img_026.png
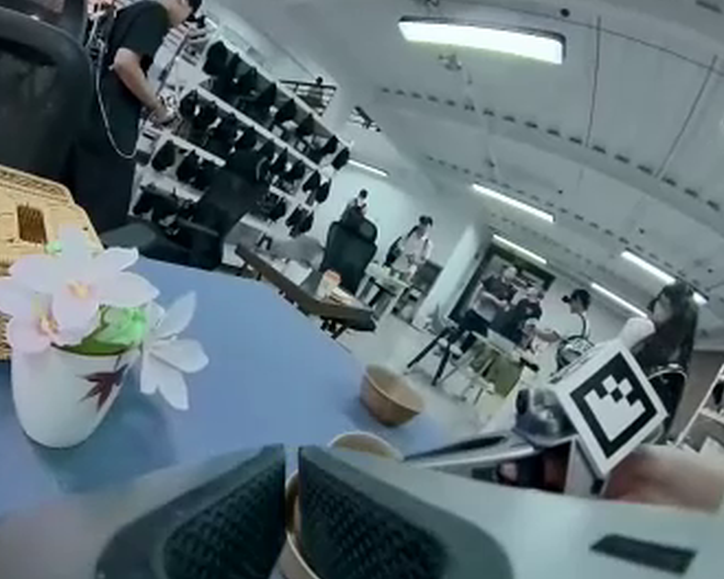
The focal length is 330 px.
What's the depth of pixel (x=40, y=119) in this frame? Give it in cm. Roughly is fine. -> 28 centimeters
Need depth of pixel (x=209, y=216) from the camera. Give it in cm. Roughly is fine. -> 184 centimeters
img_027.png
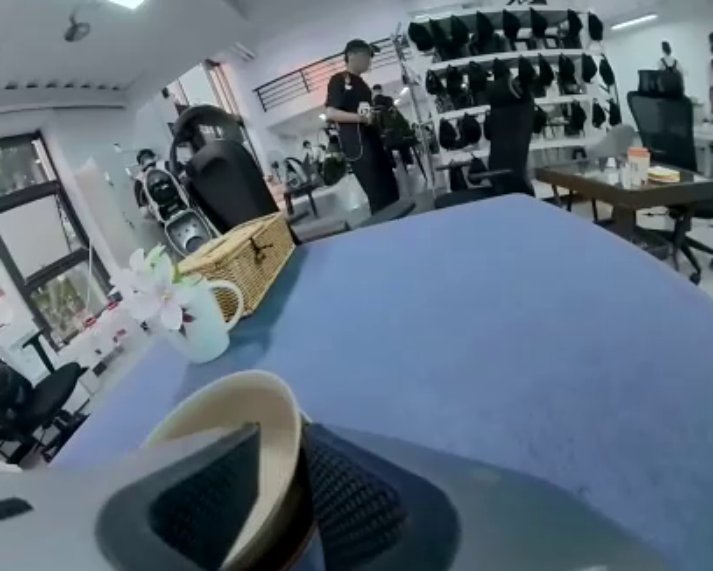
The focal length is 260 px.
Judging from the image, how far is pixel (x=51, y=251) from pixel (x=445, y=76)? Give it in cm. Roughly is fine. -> 408 centimeters
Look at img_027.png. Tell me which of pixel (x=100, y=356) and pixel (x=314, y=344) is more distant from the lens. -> Pixel (x=100, y=356)
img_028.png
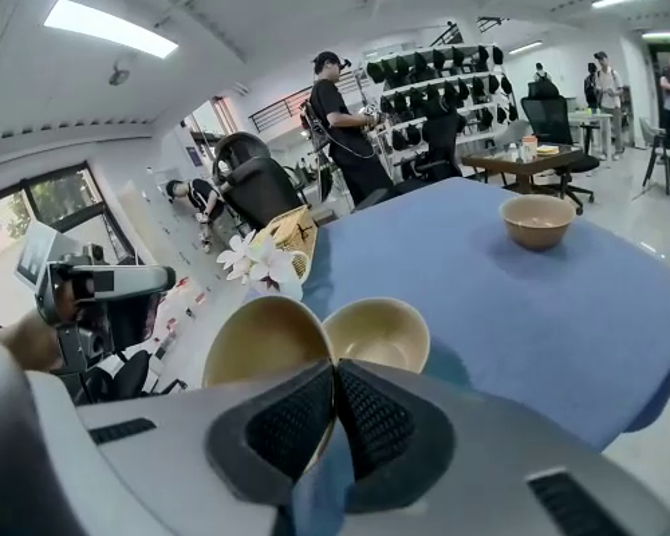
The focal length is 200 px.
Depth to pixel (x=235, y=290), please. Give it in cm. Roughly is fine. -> 254 centimeters
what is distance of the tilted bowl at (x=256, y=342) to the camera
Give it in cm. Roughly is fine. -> 14 centimeters
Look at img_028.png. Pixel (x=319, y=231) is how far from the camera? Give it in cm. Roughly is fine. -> 65 centimeters
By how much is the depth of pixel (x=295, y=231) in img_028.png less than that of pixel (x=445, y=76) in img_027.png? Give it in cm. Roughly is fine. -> 153 centimeters
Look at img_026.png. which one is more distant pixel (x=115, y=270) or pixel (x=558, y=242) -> Pixel (x=558, y=242)
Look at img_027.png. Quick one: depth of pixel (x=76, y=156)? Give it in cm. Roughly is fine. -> 161 centimeters
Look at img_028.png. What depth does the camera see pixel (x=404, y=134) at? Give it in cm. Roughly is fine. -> 213 centimeters
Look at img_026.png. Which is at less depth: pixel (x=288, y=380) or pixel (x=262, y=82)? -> Pixel (x=288, y=380)
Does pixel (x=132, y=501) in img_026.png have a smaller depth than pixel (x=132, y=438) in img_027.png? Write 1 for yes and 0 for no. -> 1
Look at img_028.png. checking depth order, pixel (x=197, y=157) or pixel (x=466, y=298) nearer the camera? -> Pixel (x=466, y=298)
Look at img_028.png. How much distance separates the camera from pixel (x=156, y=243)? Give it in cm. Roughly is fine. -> 205 centimeters
